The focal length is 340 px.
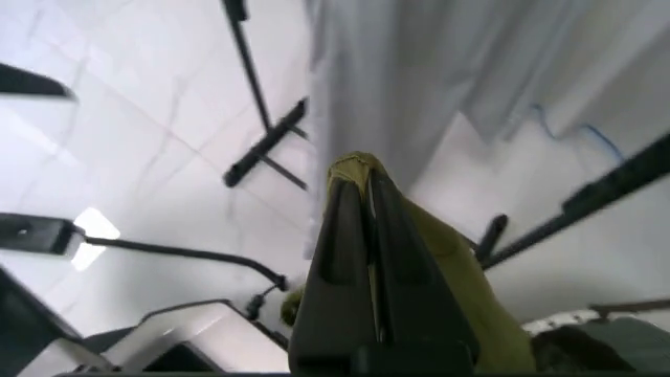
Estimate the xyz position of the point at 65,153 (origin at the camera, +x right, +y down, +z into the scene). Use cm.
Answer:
(-87.2, -10.9, 109.8)

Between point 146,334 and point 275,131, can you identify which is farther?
point 275,131

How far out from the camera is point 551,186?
985 mm

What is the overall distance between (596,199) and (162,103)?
1250 millimetres

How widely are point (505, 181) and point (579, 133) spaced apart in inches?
11.64

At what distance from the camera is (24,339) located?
399mm

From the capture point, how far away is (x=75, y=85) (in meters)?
1.232

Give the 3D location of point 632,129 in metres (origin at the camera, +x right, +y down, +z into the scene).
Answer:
(0.857, -0.162, 0.939)

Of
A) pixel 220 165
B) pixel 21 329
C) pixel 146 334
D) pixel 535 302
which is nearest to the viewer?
pixel 21 329

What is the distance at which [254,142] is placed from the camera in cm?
110.7

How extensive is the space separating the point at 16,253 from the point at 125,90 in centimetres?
62.5

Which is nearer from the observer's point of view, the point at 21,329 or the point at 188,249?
the point at 21,329

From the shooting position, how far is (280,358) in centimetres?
59.1

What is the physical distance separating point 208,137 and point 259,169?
218mm

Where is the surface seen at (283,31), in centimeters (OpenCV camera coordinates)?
(-18.7, -60.8, 132.4)

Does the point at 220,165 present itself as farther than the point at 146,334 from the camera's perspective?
Yes

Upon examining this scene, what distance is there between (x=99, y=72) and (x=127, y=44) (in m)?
0.161

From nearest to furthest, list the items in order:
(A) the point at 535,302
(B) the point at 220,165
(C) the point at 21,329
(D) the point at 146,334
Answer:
1. (C) the point at 21,329
2. (D) the point at 146,334
3. (A) the point at 535,302
4. (B) the point at 220,165

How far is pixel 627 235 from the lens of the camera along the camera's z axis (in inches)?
36.27

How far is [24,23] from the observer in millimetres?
1381

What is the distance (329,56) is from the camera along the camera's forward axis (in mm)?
322

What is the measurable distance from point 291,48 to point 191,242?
2.610ft

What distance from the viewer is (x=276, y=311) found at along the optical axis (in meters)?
0.872
